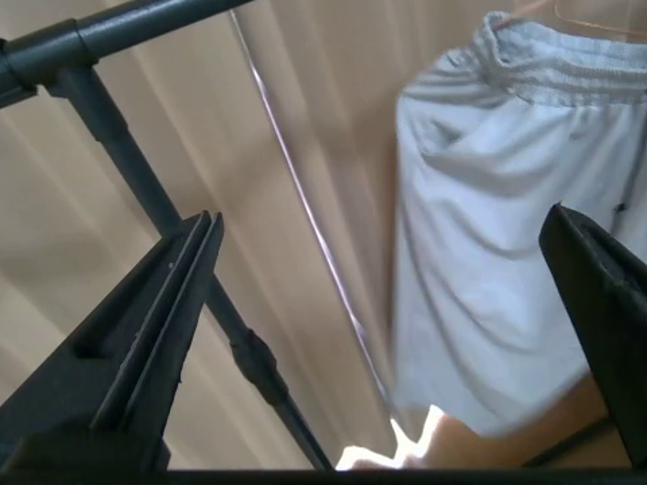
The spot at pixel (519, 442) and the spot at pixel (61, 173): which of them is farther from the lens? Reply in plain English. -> Probably the spot at pixel (519, 442).
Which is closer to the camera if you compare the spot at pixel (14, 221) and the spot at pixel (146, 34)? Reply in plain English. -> Closer: the spot at pixel (146, 34)
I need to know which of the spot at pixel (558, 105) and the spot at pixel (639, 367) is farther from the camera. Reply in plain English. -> The spot at pixel (558, 105) is more distant.
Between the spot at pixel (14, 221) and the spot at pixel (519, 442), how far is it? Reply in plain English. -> I'd say 108.2 cm.
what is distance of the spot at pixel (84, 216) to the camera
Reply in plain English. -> I'd say 54.6 cm.
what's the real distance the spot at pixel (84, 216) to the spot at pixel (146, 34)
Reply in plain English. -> Just about 36.4 cm.
